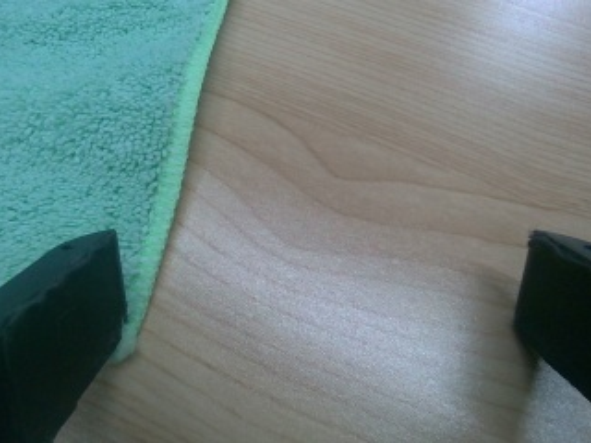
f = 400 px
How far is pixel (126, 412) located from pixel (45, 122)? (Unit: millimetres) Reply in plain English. The vector from pixel (126, 412) to pixel (45, 122) has a length of 77 millimetres.
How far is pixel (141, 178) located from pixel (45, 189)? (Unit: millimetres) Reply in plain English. The vector from pixel (141, 178) to pixel (45, 189) has a length of 24 millimetres.
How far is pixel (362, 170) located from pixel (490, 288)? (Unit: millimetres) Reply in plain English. The vector from pixel (362, 170) to pixel (490, 288) has a length of 46 millimetres.
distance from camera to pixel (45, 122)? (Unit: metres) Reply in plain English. Pixel (45, 122) is at a depth of 0.104 metres.
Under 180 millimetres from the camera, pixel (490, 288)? Yes
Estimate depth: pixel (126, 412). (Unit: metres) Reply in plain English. The camera sees pixel (126, 412) at a depth of 0.087 metres.
